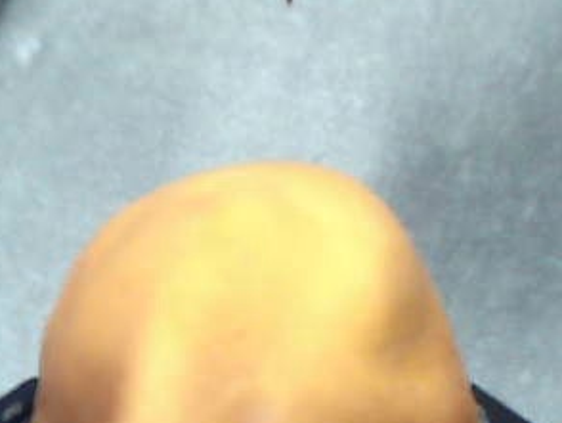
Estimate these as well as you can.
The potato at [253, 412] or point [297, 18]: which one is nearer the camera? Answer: The potato at [253, 412].
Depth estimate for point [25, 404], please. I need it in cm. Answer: 12.6 centimeters.
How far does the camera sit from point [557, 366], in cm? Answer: 25.8 centimeters.
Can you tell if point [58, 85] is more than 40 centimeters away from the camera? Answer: Nope.
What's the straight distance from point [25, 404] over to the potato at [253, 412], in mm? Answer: 52 millimeters.
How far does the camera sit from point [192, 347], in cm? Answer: 9.1 centimeters.
